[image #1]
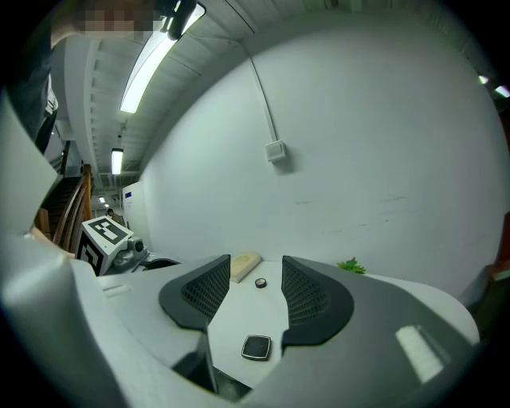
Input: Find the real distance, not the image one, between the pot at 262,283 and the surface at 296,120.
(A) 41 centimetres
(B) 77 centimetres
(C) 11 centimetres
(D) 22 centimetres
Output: B
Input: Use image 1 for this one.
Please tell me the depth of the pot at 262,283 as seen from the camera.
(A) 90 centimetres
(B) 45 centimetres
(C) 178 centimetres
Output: B
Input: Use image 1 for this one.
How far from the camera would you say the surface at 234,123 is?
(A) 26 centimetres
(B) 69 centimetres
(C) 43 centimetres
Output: B
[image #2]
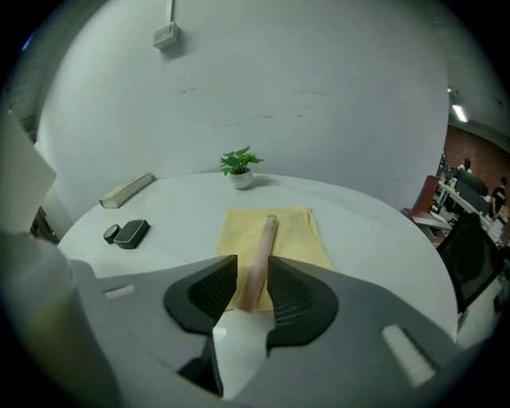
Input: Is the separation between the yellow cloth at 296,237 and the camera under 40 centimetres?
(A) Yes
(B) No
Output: A
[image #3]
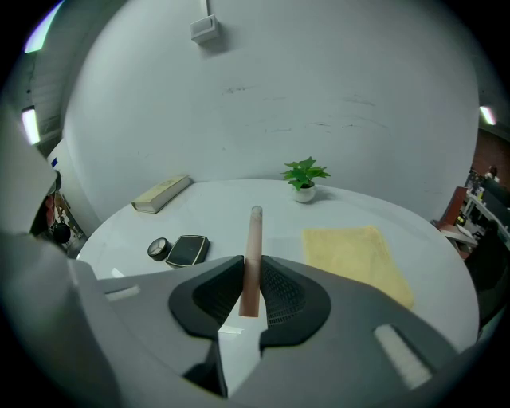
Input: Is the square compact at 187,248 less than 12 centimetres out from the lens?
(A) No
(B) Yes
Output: A
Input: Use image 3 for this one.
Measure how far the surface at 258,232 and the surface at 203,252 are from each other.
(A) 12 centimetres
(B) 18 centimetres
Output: A
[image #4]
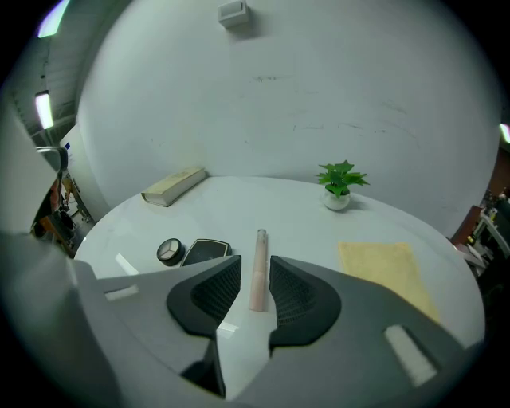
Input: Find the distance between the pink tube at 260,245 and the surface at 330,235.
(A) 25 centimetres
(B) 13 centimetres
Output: B
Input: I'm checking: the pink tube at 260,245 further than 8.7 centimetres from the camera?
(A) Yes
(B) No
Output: A
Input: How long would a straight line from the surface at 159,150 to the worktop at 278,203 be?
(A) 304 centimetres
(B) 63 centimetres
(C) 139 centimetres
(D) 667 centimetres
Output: B
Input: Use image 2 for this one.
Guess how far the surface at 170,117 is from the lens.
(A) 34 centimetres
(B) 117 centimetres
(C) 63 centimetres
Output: A
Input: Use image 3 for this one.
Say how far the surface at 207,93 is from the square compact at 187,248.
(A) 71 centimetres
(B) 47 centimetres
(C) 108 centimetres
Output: B
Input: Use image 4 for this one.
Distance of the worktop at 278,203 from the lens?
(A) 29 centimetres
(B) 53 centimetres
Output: A
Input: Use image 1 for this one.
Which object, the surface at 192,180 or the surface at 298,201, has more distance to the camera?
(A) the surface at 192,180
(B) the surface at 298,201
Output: A
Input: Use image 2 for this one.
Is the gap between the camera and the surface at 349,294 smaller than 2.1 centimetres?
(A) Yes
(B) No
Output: B
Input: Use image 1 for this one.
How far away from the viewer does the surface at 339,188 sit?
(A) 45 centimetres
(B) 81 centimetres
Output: A
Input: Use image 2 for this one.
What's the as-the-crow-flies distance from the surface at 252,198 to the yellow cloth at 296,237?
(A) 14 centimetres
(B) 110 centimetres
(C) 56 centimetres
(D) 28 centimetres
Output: A
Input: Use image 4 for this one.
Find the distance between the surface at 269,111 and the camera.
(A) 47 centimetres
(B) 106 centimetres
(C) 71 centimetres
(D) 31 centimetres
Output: D
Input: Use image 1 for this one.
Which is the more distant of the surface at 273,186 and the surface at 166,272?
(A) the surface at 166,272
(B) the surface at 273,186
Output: B
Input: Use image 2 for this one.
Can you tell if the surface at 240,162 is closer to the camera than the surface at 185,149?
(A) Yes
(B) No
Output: A
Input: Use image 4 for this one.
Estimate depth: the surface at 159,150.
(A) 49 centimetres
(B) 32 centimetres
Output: A
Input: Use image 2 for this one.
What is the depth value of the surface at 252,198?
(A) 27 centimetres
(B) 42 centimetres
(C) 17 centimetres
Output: A
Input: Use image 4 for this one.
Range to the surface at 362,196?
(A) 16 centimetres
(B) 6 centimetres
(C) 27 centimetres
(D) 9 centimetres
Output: C
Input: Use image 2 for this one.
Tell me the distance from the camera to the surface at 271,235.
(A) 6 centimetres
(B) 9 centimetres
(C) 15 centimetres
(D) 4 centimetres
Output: C
